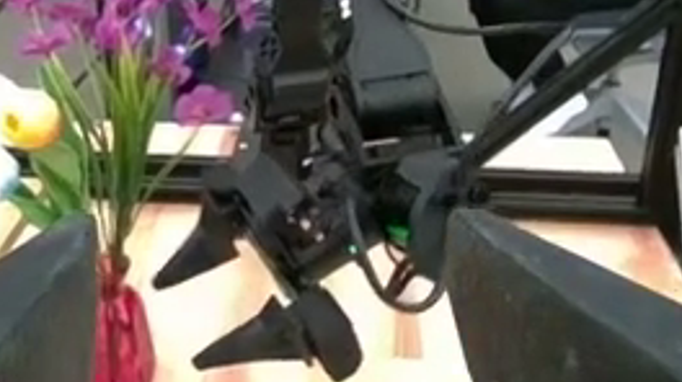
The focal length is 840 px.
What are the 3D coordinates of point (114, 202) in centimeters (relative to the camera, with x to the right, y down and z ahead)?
(-15.8, 0.9, 57.3)

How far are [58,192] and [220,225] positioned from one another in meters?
0.149

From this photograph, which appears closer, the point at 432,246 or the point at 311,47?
the point at 432,246

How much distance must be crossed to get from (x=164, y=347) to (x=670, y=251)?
0.480 meters

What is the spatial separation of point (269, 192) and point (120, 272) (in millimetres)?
127

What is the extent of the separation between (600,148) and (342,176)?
502mm

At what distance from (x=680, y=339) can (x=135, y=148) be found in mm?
517

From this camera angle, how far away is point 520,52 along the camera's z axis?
2694mm

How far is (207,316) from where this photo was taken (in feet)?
2.393

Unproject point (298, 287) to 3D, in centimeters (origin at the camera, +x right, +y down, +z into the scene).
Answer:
(-3.2, 6.6, 59.6)

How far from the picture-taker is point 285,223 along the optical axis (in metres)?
0.571

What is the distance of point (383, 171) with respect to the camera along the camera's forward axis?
58.3cm

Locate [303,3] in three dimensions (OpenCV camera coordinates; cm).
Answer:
(-3.3, -16.1, 71.2)

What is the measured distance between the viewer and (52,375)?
0.082 metres

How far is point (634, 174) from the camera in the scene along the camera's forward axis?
3.076 ft

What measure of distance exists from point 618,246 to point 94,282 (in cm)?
80.5

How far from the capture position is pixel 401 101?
59.3cm

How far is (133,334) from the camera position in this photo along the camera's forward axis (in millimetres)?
617

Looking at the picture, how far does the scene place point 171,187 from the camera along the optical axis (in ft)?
2.918
